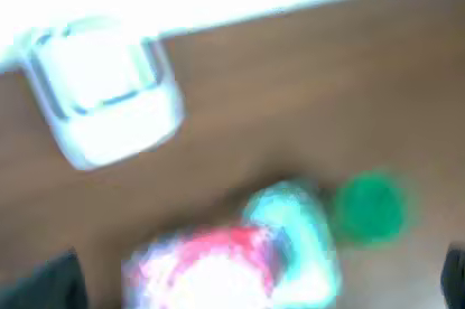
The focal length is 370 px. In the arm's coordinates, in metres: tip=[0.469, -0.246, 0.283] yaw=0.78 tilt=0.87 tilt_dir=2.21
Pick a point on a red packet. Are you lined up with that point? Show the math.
Red packet: at (208, 272)
Going straight down, the gripper lands at: (218, 285)
Gap right in the image ≈ -0.009 m
Gap up in the image ≈ 0.009 m
Image right, in the arm's axes = (cos(yaw), sin(yaw)) = (cos(0.78), sin(0.78)) = (0.711, 0.703)
Image up, in the arm's axes = (-sin(yaw), cos(yaw)) = (-0.703, 0.711)
Move = gap right × image right + gap up × image up = -0.009 × (0.711, 0.703) + 0.009 × (-0.703, 0.711) = (-0.013, 0.000) m
Goal = tip + move = (0.469, -0.246) + (-0.013, 0.000) = (0.456, -0.246) m
Distance to move = √((-0.013)² + 0.000²) = 0.013 m
Lined up (within 0.02 m)? 0.013 < 0.02, so yes
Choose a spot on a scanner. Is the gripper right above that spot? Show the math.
Scanner: at (108, 100)
Going straight down, the gripper lands at: (218, 285)
Gap right in the image ≈ -0.113 m
Gap up in the image ≈ 0.161 m
Image right, in the arm's axes = (cos(yaw), sin(yaw)) = (cos(0.78), sin(0.78)) = (0.711, 0.703)
Image up, in the arm's axes = (-sin(yaw), cos(yaw)) = (-0.703, 0.711)
Move = gap right × image right + gap up × image up = -0.113 × (0.711, 0.703) + 0.161 × (-0.703, 0.711) = (-0.194, 0.035) m
Goal = tip + move = (0.469, -0.246) + (-0.194, 0.035) = (0.275, -0.211) m
Distance to move = √((-0.194)² + 0.035²) = 0.197 m
Lined up (within 0.02 m)? 0.197 ≥ 0.02, so no
